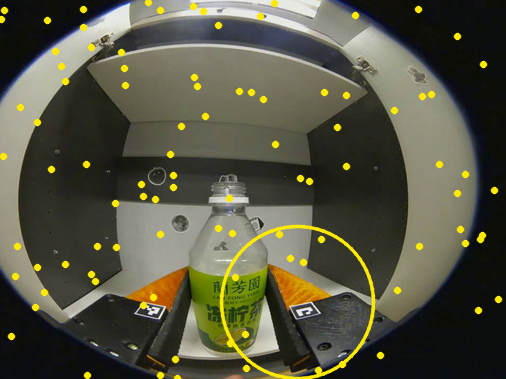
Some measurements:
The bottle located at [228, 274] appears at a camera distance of 8.8 centimetres.
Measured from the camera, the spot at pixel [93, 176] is 18.2 centimetres away.
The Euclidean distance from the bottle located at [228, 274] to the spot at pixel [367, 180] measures 27.8 centimetres.
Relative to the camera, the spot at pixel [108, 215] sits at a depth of 23.1 centimetres.
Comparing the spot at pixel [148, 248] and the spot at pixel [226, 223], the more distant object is the spot at pixel [148, 248].
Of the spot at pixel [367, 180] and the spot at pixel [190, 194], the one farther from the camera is the spot at pixel [190, 194].
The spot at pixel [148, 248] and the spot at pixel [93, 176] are 19.7 centimetres apart.
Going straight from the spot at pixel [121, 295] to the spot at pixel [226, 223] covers 30.3 centimetres.
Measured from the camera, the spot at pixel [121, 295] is 17.8 centimetres away.
